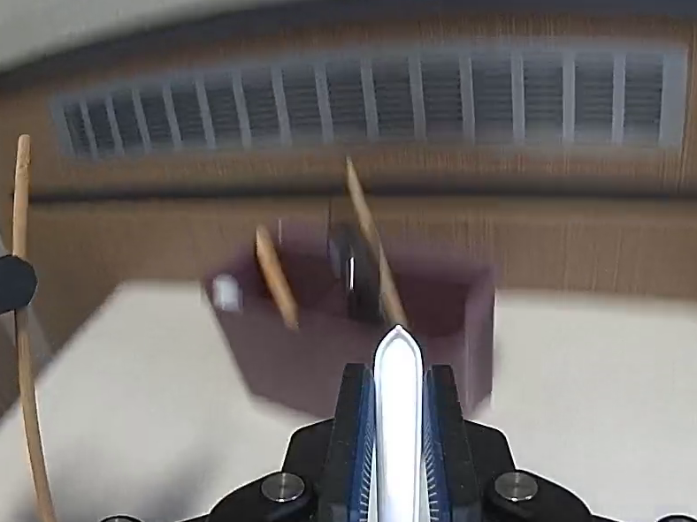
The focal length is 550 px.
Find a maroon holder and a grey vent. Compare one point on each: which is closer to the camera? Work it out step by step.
Maroon holder: at (446, 290), depth ~ 34.6 cm
Grey vent: at (461, 94), depth ~ 39.1 cm
Comparison: 34.6 < 39.1
Closer to the camera: maroon holder
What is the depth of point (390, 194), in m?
0.451
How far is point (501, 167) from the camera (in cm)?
41.2
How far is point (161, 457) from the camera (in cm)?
35.0
